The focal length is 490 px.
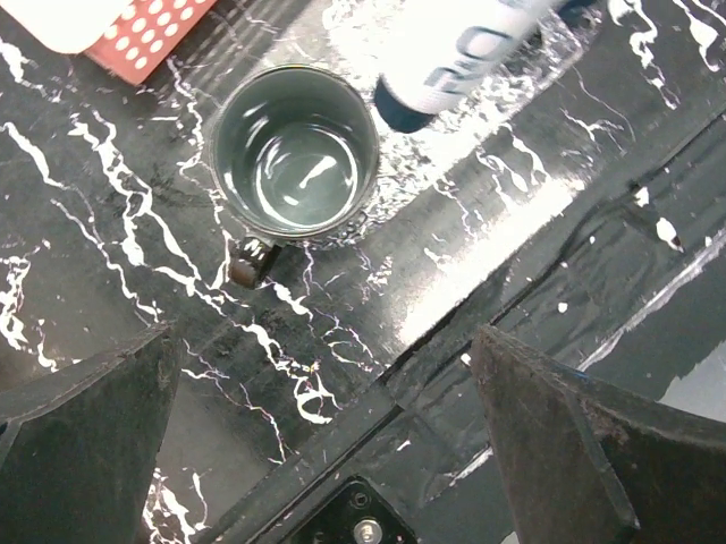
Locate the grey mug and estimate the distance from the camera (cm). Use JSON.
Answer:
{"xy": [295, 154], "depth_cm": 33.8}

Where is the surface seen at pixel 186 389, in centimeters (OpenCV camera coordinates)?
(-12.7, 8.4, 34.4)

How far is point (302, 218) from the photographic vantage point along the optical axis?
1.103 feet

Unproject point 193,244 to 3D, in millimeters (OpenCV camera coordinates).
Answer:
(-121, -20, 342)

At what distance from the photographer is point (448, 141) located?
0.871 ft

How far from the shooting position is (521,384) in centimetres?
11.5

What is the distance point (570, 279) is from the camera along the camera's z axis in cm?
35.9

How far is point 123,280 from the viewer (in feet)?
1.116

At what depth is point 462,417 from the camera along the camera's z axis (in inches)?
14.01

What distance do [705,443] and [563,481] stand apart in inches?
1.41

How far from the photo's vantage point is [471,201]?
0.351 m

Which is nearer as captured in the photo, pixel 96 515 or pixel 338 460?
pixel 96 515

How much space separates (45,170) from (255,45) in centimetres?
17.5

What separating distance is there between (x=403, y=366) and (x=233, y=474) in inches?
5.73

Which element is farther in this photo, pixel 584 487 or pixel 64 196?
pixel 64 196

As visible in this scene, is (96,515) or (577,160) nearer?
(96,515)

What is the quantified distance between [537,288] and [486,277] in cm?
3.9

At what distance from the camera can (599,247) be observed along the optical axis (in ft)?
1.179
